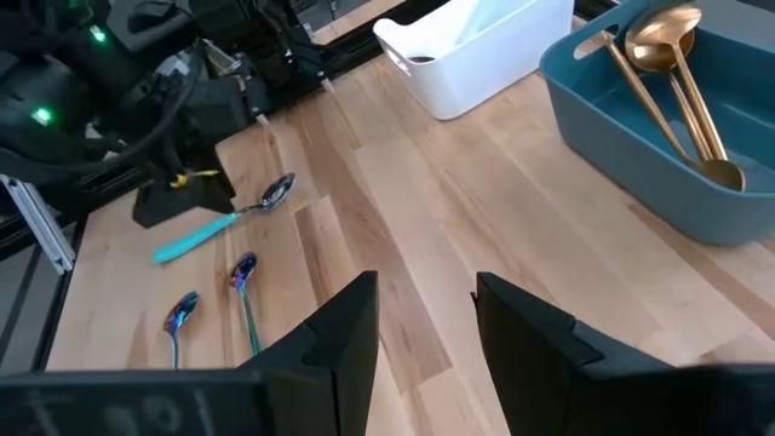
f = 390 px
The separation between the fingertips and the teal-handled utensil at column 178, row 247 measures 17.1 inches.
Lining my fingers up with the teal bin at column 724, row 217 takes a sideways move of 7.3 inches to the right.
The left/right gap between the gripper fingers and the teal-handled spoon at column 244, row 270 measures 6.4 inches to the left.
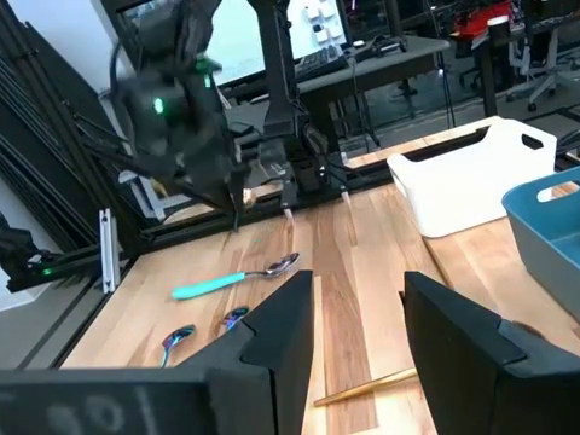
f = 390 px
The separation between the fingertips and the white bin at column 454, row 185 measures 15.7 inches.
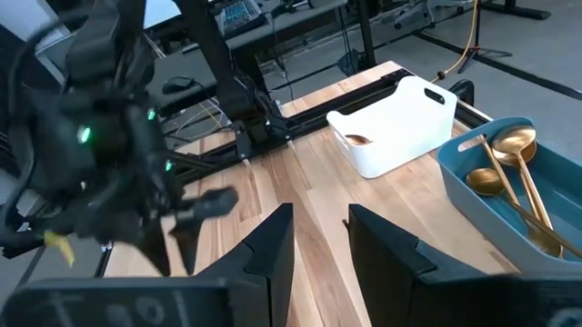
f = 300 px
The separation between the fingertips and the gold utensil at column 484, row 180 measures 15.5 inches.
